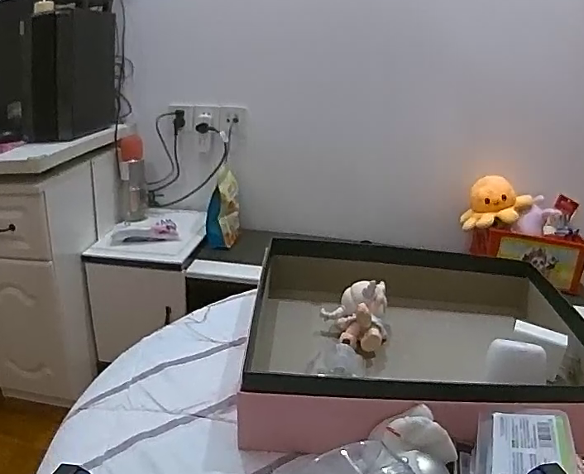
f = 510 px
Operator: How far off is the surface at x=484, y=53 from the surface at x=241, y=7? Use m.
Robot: Approximately 0.73 m
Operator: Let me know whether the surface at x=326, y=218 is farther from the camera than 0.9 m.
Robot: Yes
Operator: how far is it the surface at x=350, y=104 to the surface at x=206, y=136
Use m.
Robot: Approximately 0.45 m
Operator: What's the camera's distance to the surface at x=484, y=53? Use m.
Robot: Approximately 1.40 m
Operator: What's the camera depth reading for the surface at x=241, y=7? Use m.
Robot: Approximately 1.44 m
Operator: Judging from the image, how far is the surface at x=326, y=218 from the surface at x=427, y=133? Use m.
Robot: Approximately 0.42 m
